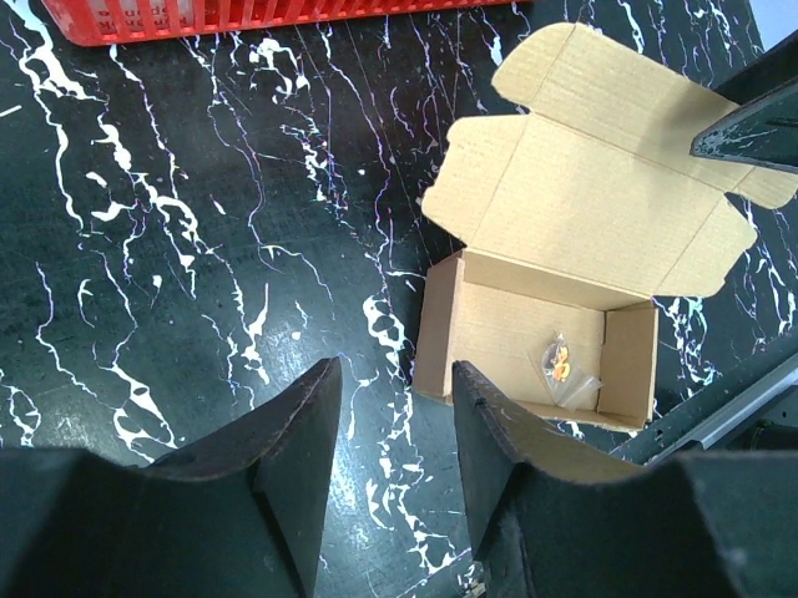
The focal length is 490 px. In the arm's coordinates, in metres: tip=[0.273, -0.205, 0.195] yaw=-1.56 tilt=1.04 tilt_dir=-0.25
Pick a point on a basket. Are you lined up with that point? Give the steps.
Basket: at (87, 21)
Spot straight below the gripper: (283, 362)
Offset right in the picture ~ -0.116 m
Offset up in the picture ~ 0.177 m
Picture right, in the arm's axes = (cos(yaw), sin(yaw)) = (cos(-1.56), sin(-1.56)) = (0.011, -1.000)
Picture up, in the arm's axes = (-sin(yaw), cos(yaw)) = (1.000, 0.011)
Move = offset right * picture right + offset up * picture up = -0.116 * (0.011, -1.000) + 0.177 * (1.000, 0.011) = (0.176, 0.118) m
Target = tip + move = (0.273, -0.205) + (0.176, 0.118) = (0.449, -0.087) m
Distance to move = sqrt(0.176**2 + 0.118**2) = 0.212 m
Lined up (within 0.02 m)? 0.212 >= 0.02, so no
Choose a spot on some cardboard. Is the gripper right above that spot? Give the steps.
Cardboard: at (582, 208)
Spot straight below the gripper: (283, 362)
Offset right in the picture ~ 0.181 m
Offset up in the picture ~ 0.105 m
Picture right, in the arm's axes = (cos(yaw), sin(yaw)) = (cos(-1.56), sin(-1.56)) = (0.011, -1.000)
Picture up, in the arm's axes = (-sin(yaw), cos(yaw)) = (1.000, 0.011)
Move = offset right * picture right + offset up * picture up = 0.181 * (0.011, -1.000) + 0.105 * (1.000, 0.011) = (0.107, -0.180) m
Target = tip + move = (0.273, -0.205) + (0.107, -0.180) = (0.380, -0.385) m
Distance to move = sqrt(0.107**2 + (-0.180)**2) = 0.209 m
Lined up (within 0.02 m)? 0.209 >= 0.02, so no
